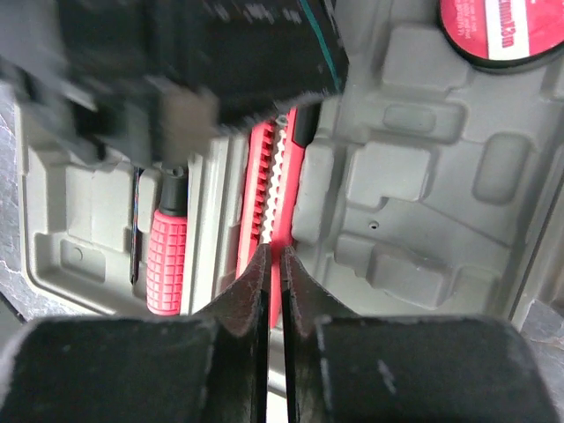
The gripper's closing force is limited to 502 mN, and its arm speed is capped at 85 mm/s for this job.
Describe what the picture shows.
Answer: A black gripper reaches over a grey molded case holding red tools and a round red item with a white stripe.
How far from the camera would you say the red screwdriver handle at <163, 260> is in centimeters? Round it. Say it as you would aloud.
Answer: Seventeen centimetres.
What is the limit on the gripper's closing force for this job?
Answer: The gripper's closing force is limited to 502 mN.
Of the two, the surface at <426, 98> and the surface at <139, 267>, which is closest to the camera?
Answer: The surface at <426, 98>.
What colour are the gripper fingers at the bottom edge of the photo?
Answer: Black
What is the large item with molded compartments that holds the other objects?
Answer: A plastic tool case tray
